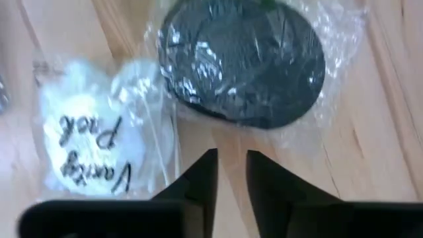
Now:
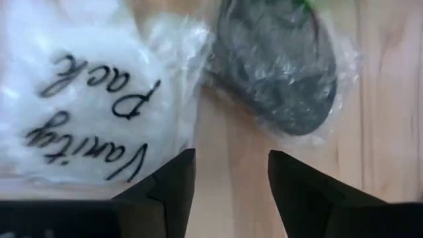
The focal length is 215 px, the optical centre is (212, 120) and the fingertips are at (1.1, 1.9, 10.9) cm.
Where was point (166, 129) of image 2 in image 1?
[140, 151]
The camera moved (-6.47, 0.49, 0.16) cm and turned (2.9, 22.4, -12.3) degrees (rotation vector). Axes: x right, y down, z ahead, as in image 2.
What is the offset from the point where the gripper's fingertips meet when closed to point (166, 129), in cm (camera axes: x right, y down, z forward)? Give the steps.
In image 1: (140, 151)
Lens distortion: small
With the camera's turn undone = (140, 151) rotated by (-2.9, -22.4, 12.3) degrees = (17, 141)
Parallax in x = 17 - 166 = -149 px
Pixels from centre = 17 - 212 = -195 px
Depth = (focal length * move right - pixels from centre * move ahead) / parallax = (215 * (-6.47) - (-195) * 0.16) / (-149) = (-1391.05 - (-31.2)) / (-149) = -1359.85 / (-149) = 9.1 cm
Right of the camera = (x - centre x) * depth / focal length = (166 - 212) * 9.1 / 215 = -1.9 cm
Down from the camera = (y - centre y) * depth / focal length = (129 - 120) * 9.1 / 215 = 0.4 cm
From the fingertips = (right, down, depth) - fingertips = (-1.9, 0.4, 9.1) - (1.1, 1.9, 10.9) = (-3.0, -1.5, -1.8) cm
Between the fingers? no
